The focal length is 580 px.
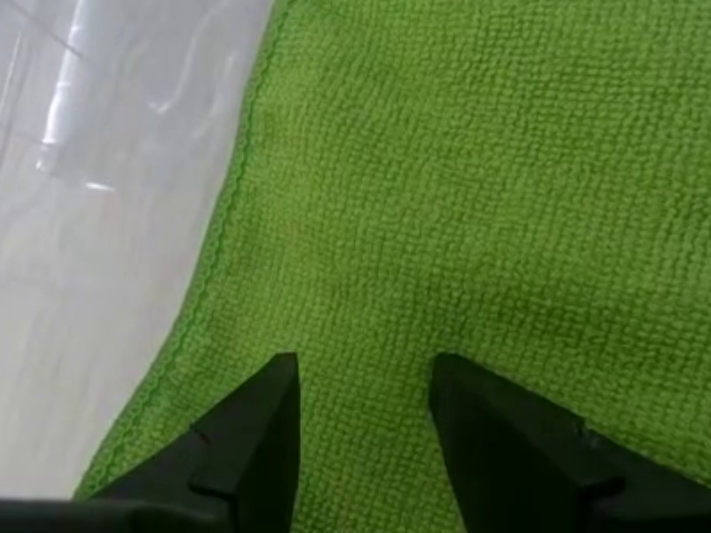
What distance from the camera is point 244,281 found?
0.132 meters

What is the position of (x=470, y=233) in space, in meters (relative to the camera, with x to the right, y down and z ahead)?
(0.023, -0.006, 0.117)

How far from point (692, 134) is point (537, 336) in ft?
0.151

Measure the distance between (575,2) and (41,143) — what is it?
0.144 m

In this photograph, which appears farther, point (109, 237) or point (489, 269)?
point (109, 237)

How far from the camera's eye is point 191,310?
0.134m

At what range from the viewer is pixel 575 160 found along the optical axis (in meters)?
0.115

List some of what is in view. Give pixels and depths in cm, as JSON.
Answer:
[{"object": "lime-green soft towel", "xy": [546, 176], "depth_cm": 11.6}]

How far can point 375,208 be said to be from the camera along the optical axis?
124mm

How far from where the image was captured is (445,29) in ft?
0.414

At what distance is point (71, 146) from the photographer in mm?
159

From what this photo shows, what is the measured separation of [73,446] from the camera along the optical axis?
14.3 centimetres

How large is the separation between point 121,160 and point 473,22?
9.5cm

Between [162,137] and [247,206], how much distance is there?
34mm

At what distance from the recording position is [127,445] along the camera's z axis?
0.132m

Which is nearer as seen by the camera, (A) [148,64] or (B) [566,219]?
(B) [566,219]

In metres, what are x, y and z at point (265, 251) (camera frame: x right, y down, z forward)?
(-0.021, -0.003, 0.132)
